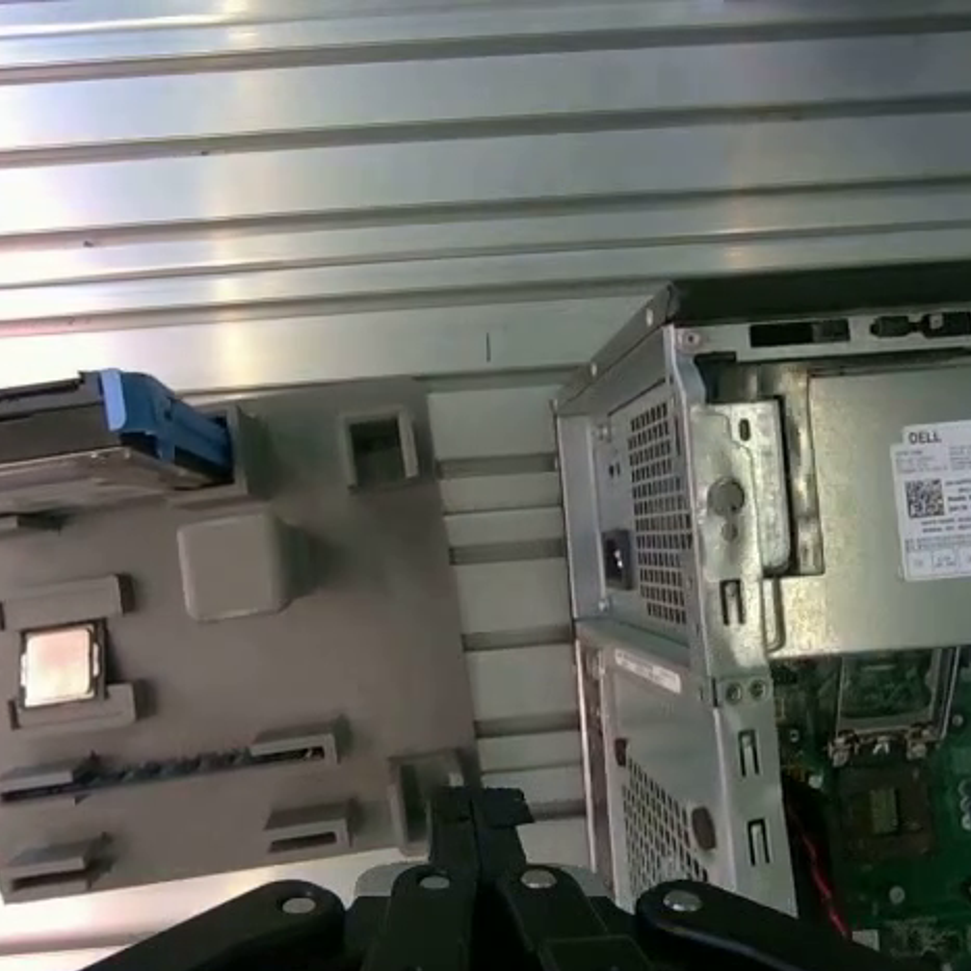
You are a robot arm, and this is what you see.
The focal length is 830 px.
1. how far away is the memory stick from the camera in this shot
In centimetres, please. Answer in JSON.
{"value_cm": 35.4}
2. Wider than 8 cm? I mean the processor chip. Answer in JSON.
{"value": false}
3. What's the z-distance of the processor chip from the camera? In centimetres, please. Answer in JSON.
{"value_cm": 35.5}
